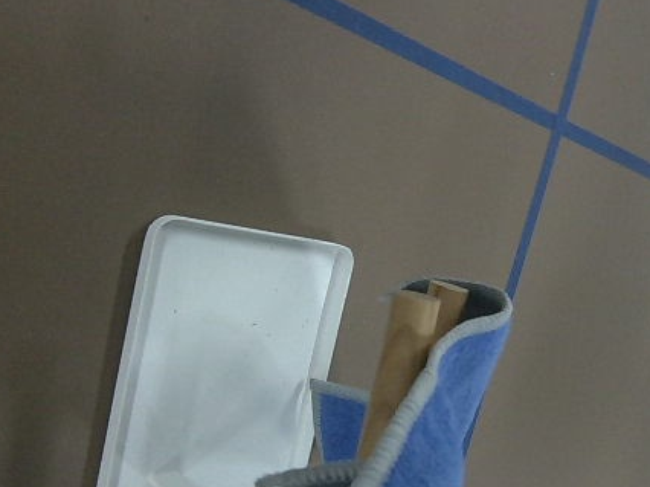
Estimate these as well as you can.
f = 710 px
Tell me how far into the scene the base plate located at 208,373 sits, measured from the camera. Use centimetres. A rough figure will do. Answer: 33 centimetres from the camera.
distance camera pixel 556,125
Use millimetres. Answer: Approximately 438 millimetres.
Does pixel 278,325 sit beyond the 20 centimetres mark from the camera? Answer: Yes.
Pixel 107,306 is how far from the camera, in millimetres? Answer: The depth is 293 millimetres.
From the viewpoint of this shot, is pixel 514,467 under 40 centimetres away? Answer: No.
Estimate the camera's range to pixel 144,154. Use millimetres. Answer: Approximately 290 millimetres.
